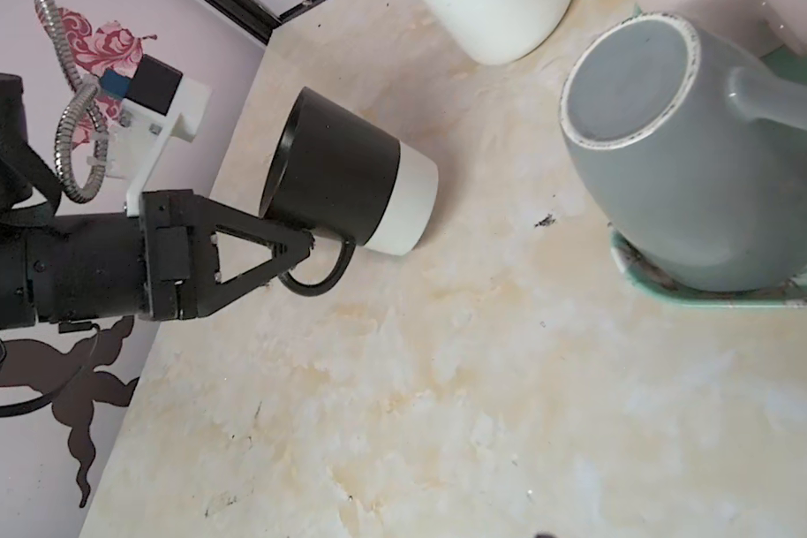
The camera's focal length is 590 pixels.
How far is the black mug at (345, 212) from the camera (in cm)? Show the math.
Physical size ≈ 10.5 cm
Edge pixels: (267, 173), (412, 246)
Size in the image = sqrt((412 - 267)^2 + (246 - 173)^2) = 162 px
Distance from the camera = focal length * physical size / size in the image = 590 * 10.5 / 162 = 38.2 cm
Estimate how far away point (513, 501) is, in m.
0.298
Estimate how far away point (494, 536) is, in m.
0.299
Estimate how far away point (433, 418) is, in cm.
35.8
